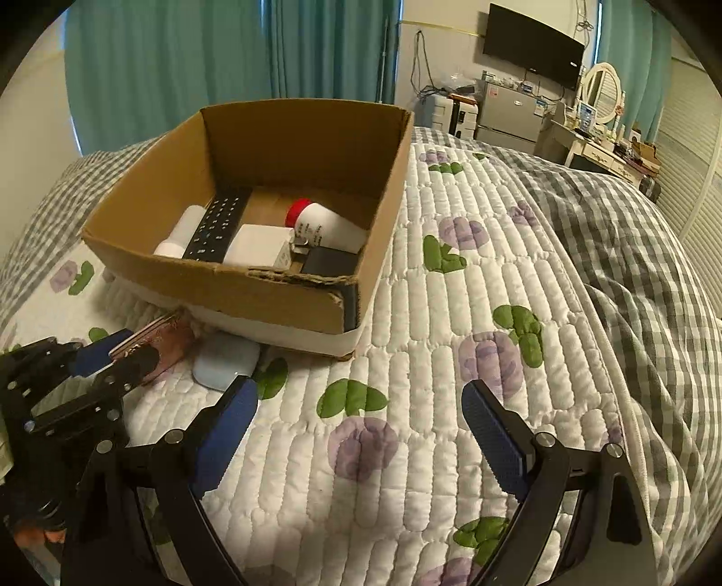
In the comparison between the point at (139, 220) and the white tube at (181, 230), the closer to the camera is the point at (139, 220).
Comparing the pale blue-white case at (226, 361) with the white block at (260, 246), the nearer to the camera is the pale blue-white case.
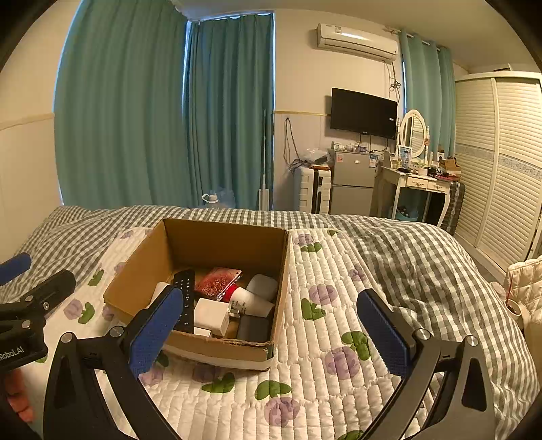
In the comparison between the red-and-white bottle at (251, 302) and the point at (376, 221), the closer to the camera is the red-and-white bottle at (251, 302).
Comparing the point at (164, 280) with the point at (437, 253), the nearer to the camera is the point at (437, 253).
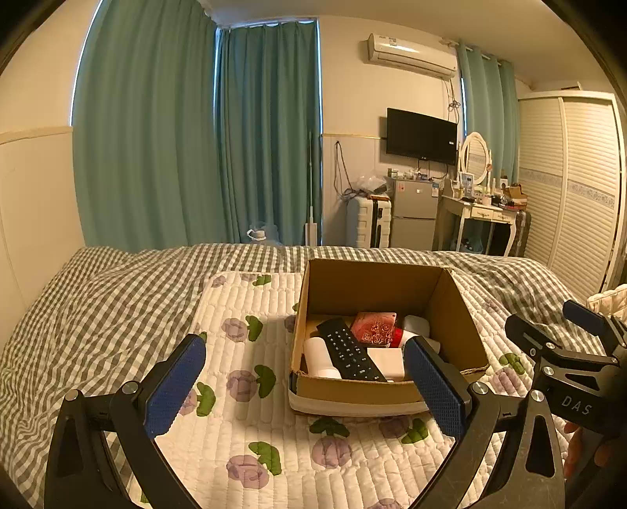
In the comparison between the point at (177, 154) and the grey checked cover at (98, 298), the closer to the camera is the grey checked cover at (98, 298).
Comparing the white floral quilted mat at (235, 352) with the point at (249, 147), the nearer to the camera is the white floral quilted mat at (235, 352).
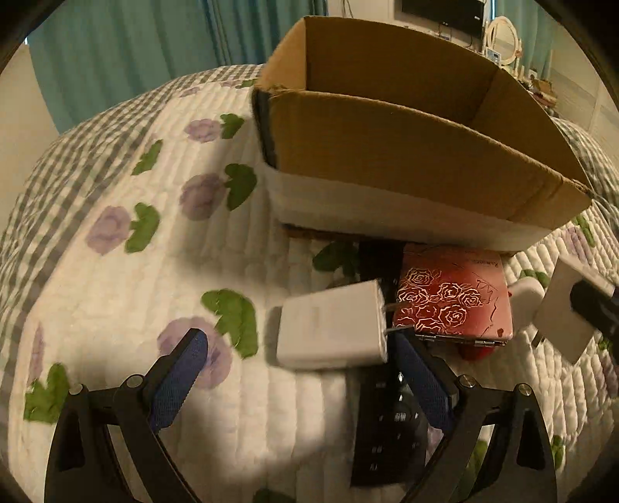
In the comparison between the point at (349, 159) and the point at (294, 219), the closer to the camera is the point at (349, 159).
